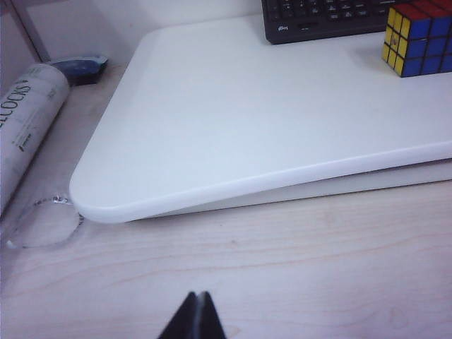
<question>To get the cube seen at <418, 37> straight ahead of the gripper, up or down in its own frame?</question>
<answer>up</answer>
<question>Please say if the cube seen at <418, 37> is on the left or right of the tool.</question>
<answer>right</answer>
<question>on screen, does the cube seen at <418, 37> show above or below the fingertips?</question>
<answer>above</answer>
